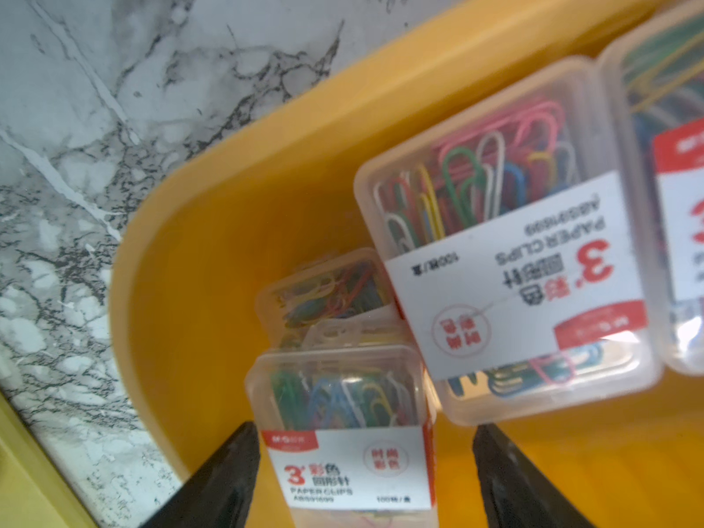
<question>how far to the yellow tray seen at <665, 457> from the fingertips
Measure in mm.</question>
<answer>123mm</answer>
